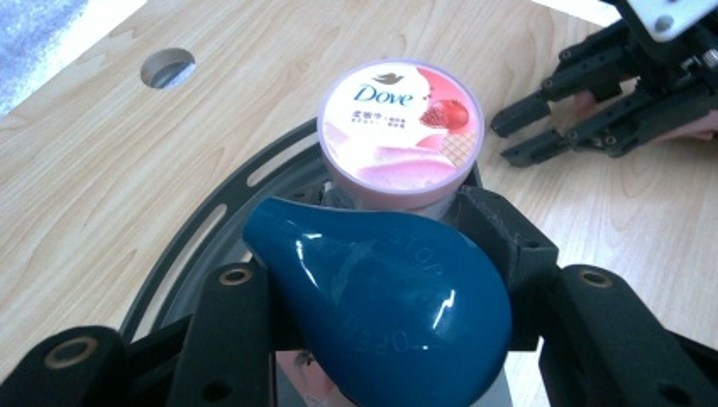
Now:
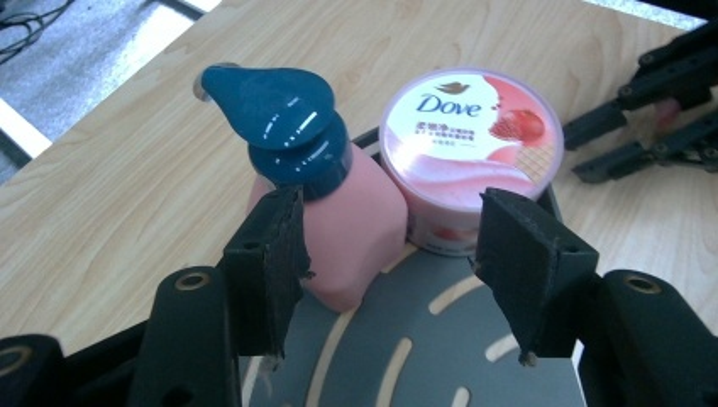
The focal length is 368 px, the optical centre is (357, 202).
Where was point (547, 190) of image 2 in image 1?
[473, 174]
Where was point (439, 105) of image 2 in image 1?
[374, 95]
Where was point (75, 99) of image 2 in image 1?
[17, 81]
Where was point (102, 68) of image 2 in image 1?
[46, 48]
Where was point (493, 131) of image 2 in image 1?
[423, 119]
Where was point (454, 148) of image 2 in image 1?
[386, 135]
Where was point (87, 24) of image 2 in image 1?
[27, 0]
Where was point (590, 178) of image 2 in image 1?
[517, 163]
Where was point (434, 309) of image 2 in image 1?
hidden
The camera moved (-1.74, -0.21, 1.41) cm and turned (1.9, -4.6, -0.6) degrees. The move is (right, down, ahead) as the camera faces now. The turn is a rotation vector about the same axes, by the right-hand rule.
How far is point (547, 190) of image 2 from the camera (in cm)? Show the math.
Match in image 1: (473, 174)
Lens distortion: small
With the camera's turn undone = (473, 174) rotated by (-1.9, 4.6, 0.6) degrees = (506, 187)
Shift in x = 506 − 547 = -41 px
Pixels from centre = 506 − 357 = 149 px
Depth = (focal length × move right − pixels from centre × move ahead) / shift = (368 × (-1.74) − 149 × 1.41) / (-41) = (-640.32 − 210.09) / (-41) = -850.41 / (-41) = 20.7 cm
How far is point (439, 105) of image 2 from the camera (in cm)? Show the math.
Match in image 1: (374, 95)
Lens distortion: small
With the camera's turn undone = (374, 95) rotated by (-1.9, 4.6, 0.6) degrees = (405, 108)
Shift in x = 405 − 439 = -34 px
Pixels from centre = 405 − 357 = 48 px
Depth = (focal length × move right − pixels from centre × move ahead) / shift = (368 × (-1.74) − 48 × 1.41) / (-34) = (-640.32 − 67.68) / (-34) = -708 / (-34) = 20.8 cm
